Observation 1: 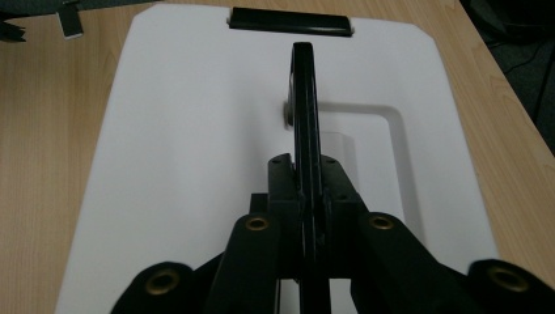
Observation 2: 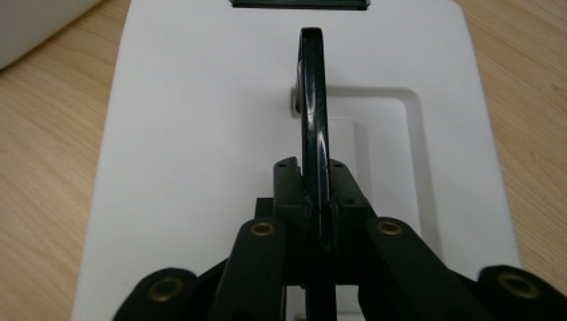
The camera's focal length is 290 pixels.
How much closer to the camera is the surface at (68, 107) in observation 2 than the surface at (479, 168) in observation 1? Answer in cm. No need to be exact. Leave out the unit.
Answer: 12
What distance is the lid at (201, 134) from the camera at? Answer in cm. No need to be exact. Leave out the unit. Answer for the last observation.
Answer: 18
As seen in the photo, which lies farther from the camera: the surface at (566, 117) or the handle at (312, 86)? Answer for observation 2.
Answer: surface at (566, 117)
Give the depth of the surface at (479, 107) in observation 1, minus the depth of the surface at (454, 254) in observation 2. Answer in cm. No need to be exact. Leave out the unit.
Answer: 18
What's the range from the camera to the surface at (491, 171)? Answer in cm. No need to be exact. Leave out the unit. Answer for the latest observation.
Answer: 18
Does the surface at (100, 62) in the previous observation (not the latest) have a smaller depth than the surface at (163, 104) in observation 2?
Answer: No
